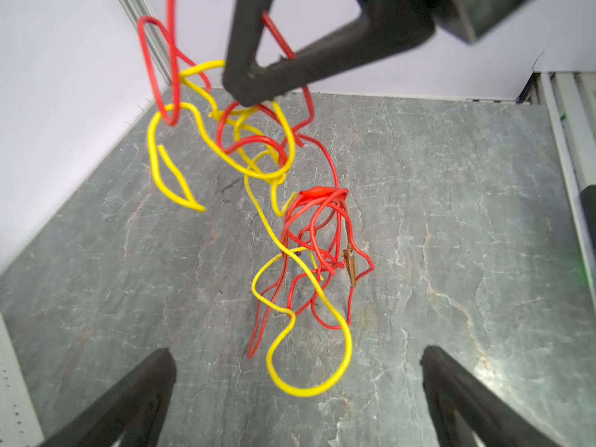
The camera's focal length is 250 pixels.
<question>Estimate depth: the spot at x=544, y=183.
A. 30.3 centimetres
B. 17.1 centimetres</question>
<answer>A</answer>
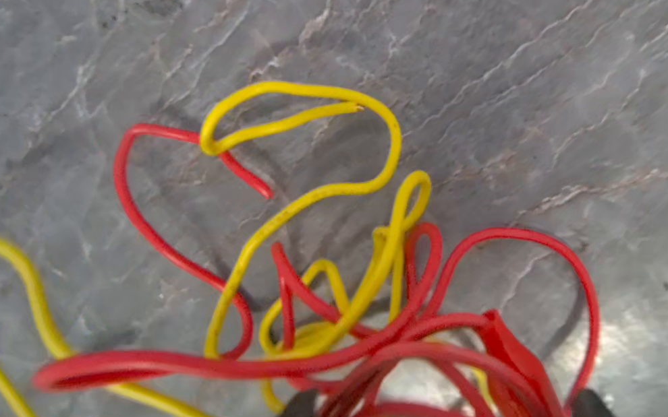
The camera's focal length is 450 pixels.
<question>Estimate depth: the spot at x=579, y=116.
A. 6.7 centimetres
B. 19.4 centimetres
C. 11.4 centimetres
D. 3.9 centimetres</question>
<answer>C</answer>
